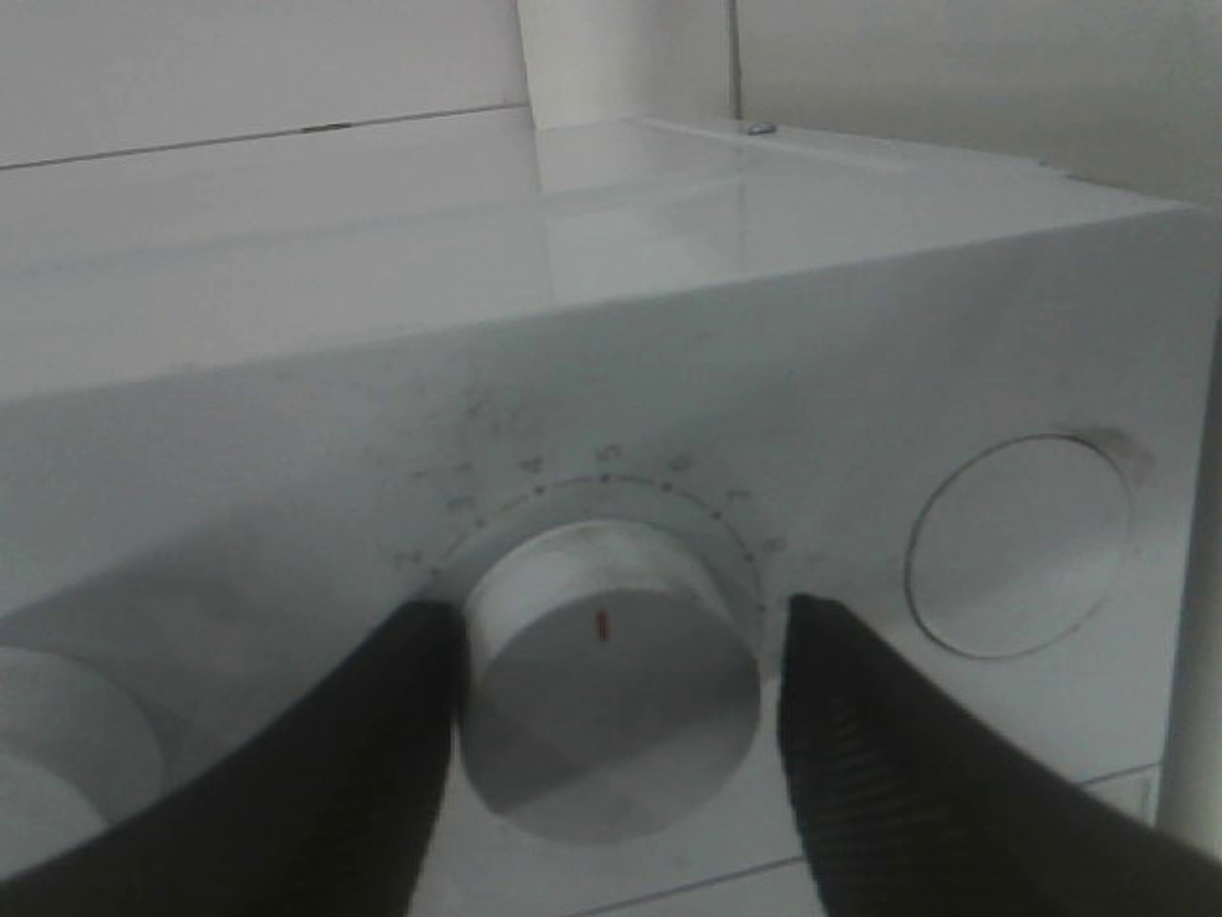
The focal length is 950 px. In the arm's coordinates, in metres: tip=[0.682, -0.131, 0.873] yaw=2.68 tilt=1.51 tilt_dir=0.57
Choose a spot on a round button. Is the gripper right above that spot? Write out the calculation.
Round button: pixel (1020, 543)
Spot straight below the gripper: (612, 668)
Error right in the image ≈ -0.011 m, after correcting for the viewing angle (in raw pixels, the point is right of the landing spot)
Error up in the image ≈ -0.012 m, after correcting for the viewing angle (in raw pixels, the point is above the landing spot)
Image right, in the arm's axes = (cos(yaw), sin(yaw)) = (cos(2.68), sin(2.68)) = (-0.895, 0.445)
Image up, in the arm's axes = (-sin(yaw), cos(yaw)) = (-0.445, -0.895)
Move = error right × image right + error up × image up = -0.011 × (-0.895, 0.445) + (-0.012) × (-0.445, -0.895) = (0.015, 0.006) m
Goal = tip + move = (0.682, -0.131) + (0.015, 0.006) = (0.697, -0.125) m
Distance to move = √(0.015² + 0.006²) = 0.016 m
Lined up (within 0.02 m)? 0.016 < 0.02, so yes
